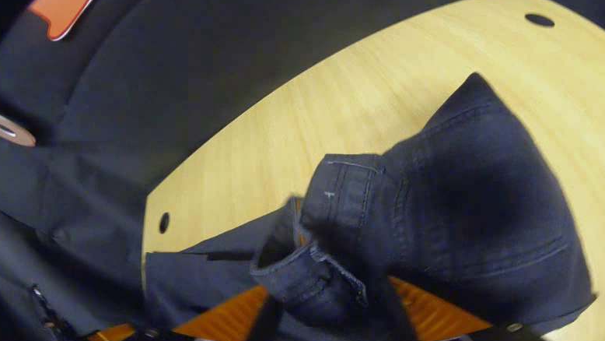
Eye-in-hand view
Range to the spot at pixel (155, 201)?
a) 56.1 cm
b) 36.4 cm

a

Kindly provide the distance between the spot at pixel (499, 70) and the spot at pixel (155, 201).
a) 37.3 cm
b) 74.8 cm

b

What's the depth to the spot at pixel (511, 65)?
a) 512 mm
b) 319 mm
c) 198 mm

c

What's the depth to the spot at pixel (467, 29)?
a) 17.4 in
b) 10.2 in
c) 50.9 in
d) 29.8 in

b

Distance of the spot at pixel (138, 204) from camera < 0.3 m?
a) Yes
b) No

b

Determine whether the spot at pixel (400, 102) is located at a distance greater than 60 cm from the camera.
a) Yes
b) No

b

